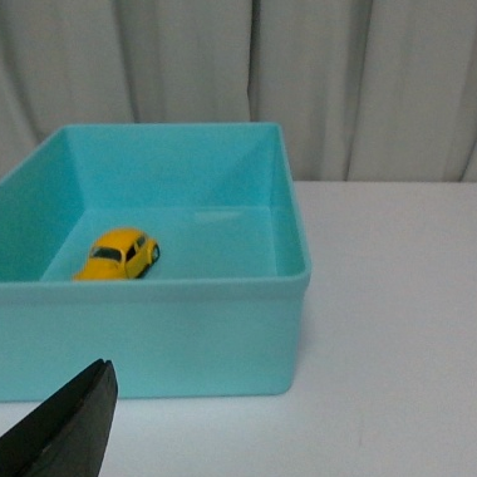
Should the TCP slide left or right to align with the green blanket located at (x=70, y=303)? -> No green blanket visible
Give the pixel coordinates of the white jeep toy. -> Can't see any white jeep toy
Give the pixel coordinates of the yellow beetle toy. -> (x=117, y=252)
